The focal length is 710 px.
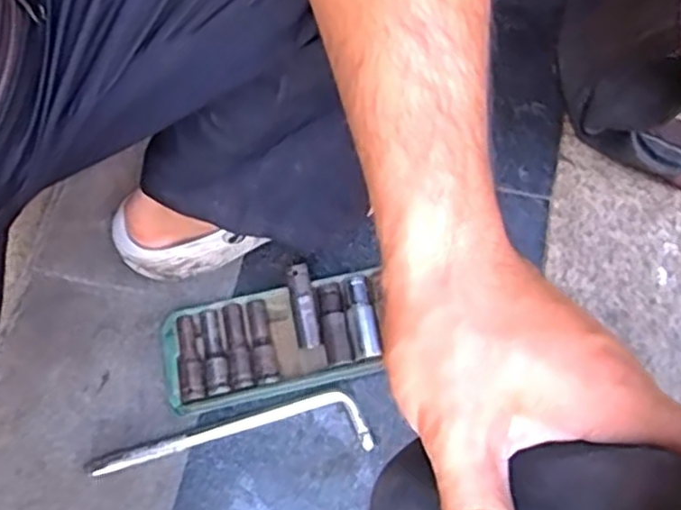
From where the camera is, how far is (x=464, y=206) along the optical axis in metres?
0.250

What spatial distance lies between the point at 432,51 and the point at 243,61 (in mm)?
189

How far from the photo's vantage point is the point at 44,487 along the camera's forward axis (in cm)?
65.7

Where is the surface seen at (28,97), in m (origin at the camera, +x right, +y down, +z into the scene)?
(-0.168, -0.085, 0.391)

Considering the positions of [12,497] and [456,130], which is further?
[12,497]

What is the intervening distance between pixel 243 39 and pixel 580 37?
0.523 metres

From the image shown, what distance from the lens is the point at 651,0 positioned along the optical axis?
754 millimetres

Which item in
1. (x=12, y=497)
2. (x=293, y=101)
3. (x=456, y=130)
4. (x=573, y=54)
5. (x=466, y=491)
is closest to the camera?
(x=466, y=491)

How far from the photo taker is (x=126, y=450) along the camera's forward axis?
65.4 cm

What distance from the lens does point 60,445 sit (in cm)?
67.0

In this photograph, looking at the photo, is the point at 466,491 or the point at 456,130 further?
the point at 456,130

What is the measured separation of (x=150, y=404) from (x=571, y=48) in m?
0.586

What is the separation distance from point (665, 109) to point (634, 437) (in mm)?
492

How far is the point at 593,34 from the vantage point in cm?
77.9

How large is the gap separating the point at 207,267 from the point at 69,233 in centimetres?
14.9

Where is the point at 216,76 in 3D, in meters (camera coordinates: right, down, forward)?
(-0.073, -0.106, 0.420)

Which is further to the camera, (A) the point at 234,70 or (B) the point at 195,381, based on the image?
(B) the point at 195,381

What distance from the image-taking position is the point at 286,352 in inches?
26.53

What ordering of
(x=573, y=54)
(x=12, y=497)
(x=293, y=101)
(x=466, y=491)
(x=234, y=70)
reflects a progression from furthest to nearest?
(x=573, y=54) → (x=12, y=497) → (x=293, y=101) → (x=234, y=70) → (x=466, y=491)

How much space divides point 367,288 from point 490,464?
1.489 ft

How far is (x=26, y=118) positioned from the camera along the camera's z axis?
1.303 feet

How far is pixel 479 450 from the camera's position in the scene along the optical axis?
9.13 inches

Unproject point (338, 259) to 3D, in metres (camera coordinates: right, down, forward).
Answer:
(-0.001, 0.004, 0.719)
